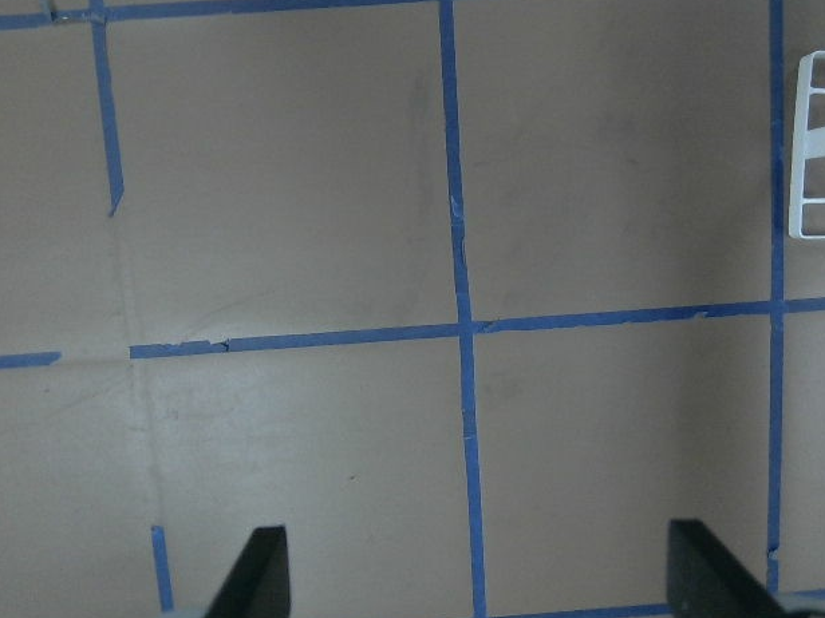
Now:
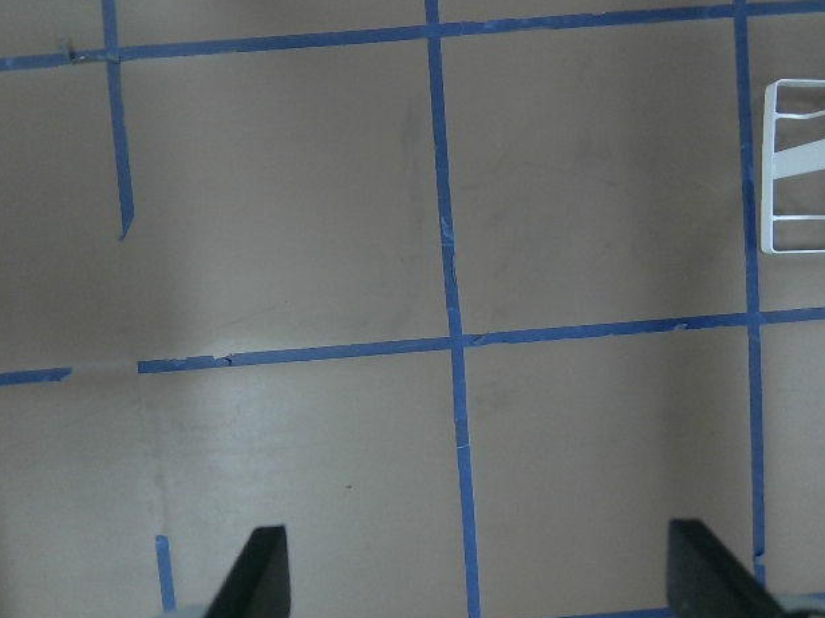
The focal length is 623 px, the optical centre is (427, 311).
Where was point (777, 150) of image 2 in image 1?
[810, 128]
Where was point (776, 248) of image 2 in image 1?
[804, 232]
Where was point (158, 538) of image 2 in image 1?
[154, 529]
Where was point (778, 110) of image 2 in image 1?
[814, 84]
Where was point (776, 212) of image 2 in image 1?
[806, 194]
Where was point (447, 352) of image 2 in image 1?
[456, 339]
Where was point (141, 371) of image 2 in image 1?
[133, 356]
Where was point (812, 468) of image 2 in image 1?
out of view
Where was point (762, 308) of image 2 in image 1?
[787, 296]
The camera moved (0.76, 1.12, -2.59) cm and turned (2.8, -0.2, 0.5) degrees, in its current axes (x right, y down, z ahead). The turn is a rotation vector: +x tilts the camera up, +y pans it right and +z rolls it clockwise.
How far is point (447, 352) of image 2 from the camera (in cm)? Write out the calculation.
In image 1: (456, 339)
Lens distortion: small
Without the rotation = (456, 339) rotated by (-2.8, 0.2, -0.5) degrees = (459, 369)
Disparity in y = 369 - 352 = 17 px
Pixels from centre = 369 - 311 = 58 px
Depth = (focal length * move down - pixels from centre * move ahead) / disparity = (623 * 1.12 - 58 * (-2.59)) / 17 = (697.76 - (-150.22)) / 17 = 847.98 / 17 = 49.9 cm
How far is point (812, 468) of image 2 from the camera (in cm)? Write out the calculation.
In image 1: out of view, so can't triangulate
Estimated depth: about 50.7 cm
